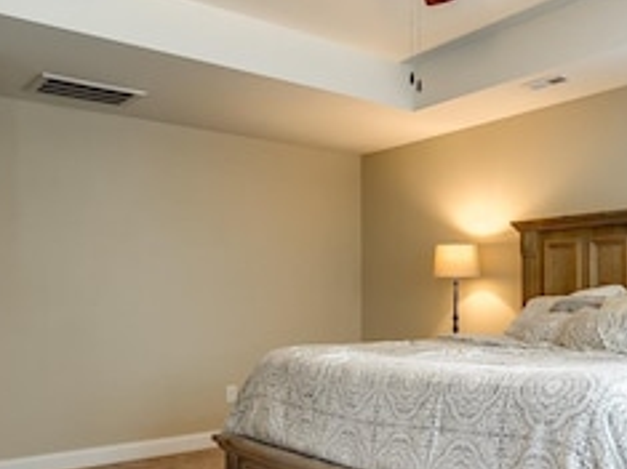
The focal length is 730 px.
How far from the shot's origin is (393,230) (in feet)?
19.9

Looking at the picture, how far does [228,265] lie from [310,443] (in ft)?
10.0

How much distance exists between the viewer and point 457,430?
2.19m

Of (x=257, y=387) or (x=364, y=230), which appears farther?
(x=364, y=230)

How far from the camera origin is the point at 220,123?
18.1 ft

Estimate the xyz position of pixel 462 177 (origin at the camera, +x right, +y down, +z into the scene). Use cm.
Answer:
(115, -42, 539)

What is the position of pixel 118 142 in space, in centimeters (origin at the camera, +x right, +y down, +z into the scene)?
(-127, -60, 536)

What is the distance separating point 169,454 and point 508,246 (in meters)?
2.86

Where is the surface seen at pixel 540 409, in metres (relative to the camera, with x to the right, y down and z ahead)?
(0.65, 0.50, 1.96)

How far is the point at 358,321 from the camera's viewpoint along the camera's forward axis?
6404 mm

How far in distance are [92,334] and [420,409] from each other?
3.38m

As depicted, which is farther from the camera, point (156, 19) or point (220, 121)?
point (220, 121)

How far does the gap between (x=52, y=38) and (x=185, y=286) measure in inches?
84.8

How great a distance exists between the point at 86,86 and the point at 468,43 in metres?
2.30

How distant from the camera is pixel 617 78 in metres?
4.12

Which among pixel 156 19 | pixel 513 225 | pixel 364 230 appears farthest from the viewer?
pixel 364 230

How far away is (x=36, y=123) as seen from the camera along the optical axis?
16.7 feet

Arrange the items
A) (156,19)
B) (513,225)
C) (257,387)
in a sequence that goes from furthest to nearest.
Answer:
(513,225) > (156,19) > (257,387)

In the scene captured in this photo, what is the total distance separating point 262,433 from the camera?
3.14m

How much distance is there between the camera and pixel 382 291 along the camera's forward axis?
6173 mm

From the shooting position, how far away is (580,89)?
4.35 metres

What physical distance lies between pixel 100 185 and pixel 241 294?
4.22ft

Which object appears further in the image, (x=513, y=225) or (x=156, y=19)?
(x=513, y=225)
